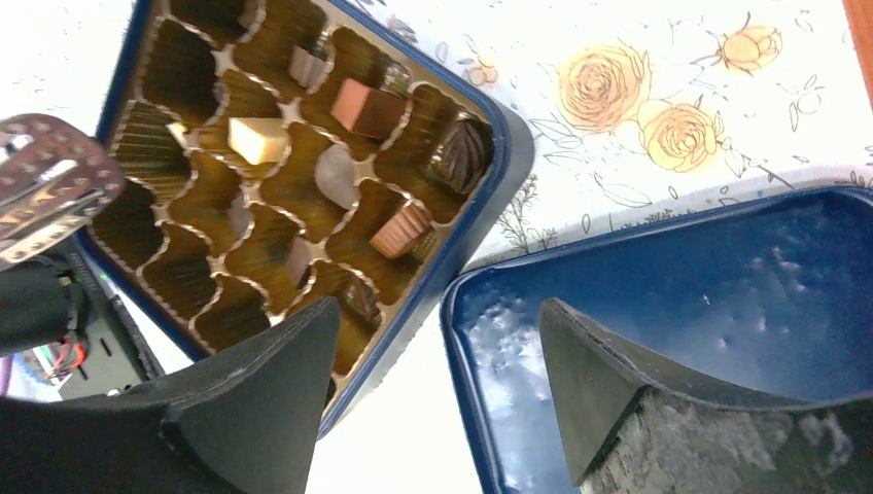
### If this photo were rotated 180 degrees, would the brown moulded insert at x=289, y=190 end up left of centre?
No.

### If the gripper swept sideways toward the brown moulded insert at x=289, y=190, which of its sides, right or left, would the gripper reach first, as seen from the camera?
Right.

